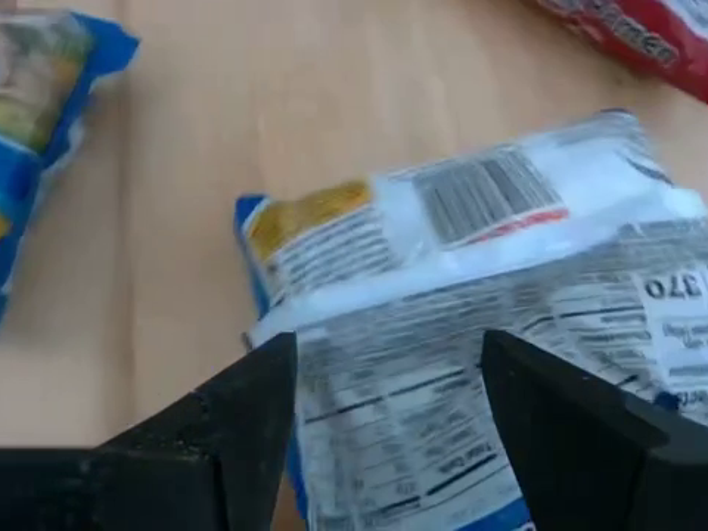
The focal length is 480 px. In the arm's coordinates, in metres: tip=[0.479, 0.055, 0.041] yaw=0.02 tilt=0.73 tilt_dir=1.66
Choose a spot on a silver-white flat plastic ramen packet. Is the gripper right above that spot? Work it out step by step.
Silver-white flat plastic ramen packet: at (488, 309)
Spot straight below the gripper: (389, 348)
Error right in the image: about 0.022 m
Error up in the image: about 0.008 m
Image right, in the arm's axes = (cos(yaw), sin(yaw)) = (cos(0.02), sin(0.02)) = (1.000, 0.020)
Image up, in the arm's axes = (-sin(yaw), cos(yaw)) = (-0.020, 1.000)
Move = error right * image right + error up * image up = 0.022 * (1.000, 0.020) + 0.008 * (-0.020, 1.000) = (0.022, 0.008) m
Goal = tip + move = (0.479, 0.055) + (0.022, 0.008) = (0.501, 0.063) m
Distance to move = sqrt(0.022^2 + 0.008^2) = 0.023 m
Lined up (within 0.02 m)? 0.023 >= 0.02, so no
